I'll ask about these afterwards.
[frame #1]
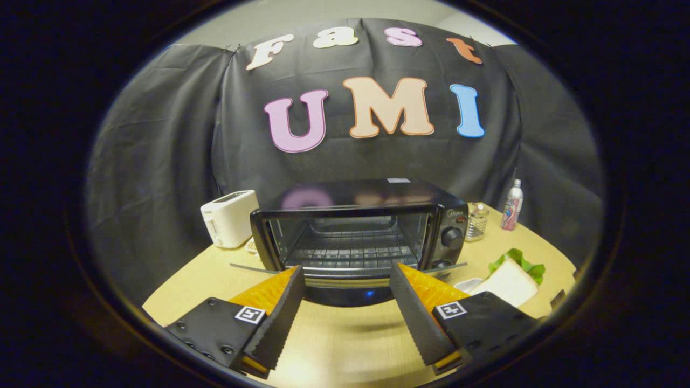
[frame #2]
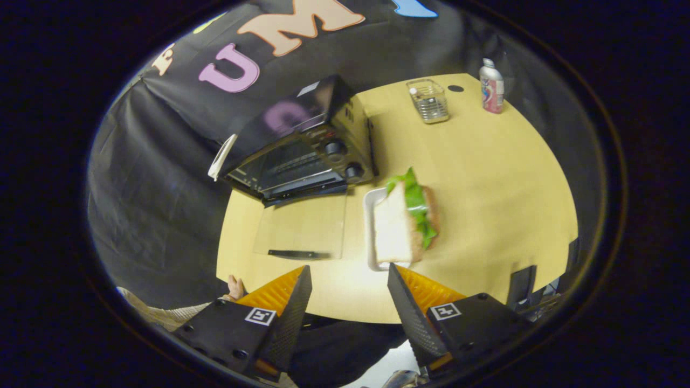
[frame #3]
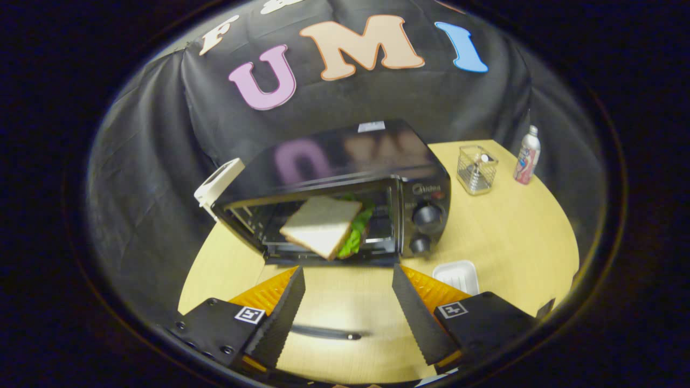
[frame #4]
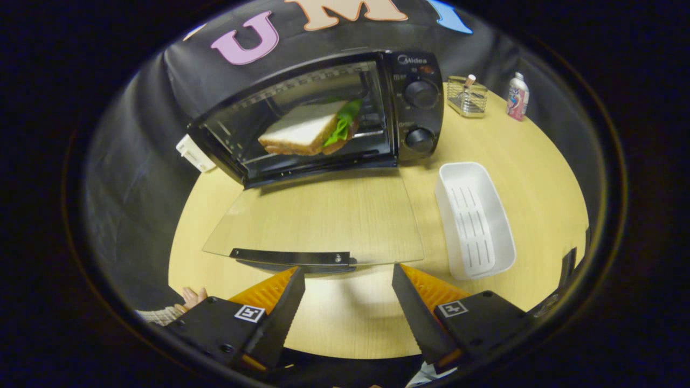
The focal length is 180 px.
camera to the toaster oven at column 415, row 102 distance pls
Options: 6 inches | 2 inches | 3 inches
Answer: 6 inches
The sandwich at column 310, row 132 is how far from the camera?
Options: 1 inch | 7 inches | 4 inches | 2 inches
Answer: 7 inches
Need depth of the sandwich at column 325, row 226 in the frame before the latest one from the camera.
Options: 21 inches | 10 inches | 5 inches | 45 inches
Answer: 10 inches
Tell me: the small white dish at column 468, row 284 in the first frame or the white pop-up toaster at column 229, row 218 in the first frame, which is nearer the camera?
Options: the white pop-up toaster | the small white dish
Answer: the small white dish
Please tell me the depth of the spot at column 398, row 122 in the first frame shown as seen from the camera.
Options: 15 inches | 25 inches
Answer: 25 inches
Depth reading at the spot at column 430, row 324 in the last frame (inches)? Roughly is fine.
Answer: 2 inches
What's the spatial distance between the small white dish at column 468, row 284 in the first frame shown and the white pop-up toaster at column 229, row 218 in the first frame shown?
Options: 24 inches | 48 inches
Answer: 24 inches
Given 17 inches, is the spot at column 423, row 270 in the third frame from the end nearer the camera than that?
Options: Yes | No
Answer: Yes
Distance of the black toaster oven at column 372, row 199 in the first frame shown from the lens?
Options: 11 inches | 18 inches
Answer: 11 inches
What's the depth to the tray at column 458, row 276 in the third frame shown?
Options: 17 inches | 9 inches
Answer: 9 inches
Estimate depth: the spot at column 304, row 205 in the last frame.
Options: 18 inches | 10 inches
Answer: 10 inches
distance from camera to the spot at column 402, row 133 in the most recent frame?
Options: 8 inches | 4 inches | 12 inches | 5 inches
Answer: 8 inches
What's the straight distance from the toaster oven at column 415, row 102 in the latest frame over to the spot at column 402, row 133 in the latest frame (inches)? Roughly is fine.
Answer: 2 inches
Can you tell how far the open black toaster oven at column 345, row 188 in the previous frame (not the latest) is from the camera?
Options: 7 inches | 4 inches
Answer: 7 inches
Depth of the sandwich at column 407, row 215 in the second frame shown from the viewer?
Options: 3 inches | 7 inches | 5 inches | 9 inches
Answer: 9 inches
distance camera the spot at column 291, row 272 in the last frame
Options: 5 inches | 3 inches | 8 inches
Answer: 5 inches
